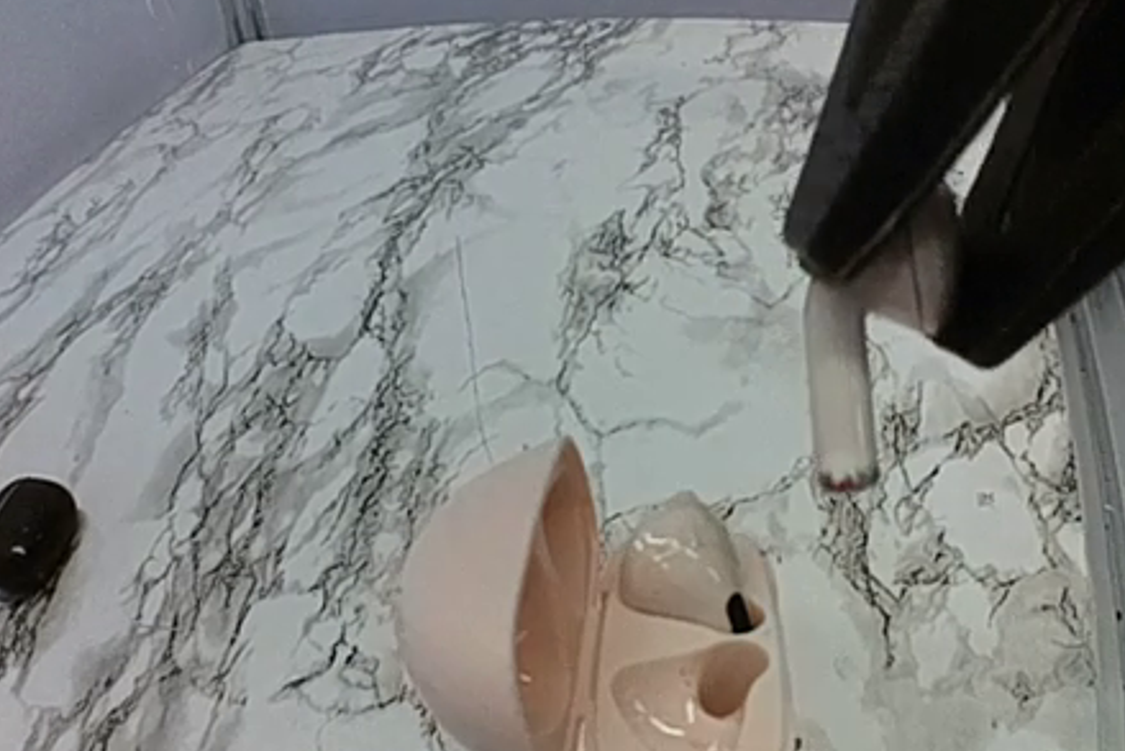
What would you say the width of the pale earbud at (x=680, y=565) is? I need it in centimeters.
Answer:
Roughly 1.3 centimeters
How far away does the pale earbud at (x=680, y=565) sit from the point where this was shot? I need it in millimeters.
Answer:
Roughly 94 millimeters
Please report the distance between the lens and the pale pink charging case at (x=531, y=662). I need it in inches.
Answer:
Roughly 3.0 inches
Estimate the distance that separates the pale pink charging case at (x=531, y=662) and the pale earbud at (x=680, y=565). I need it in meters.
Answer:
Roughly 0.024 meters
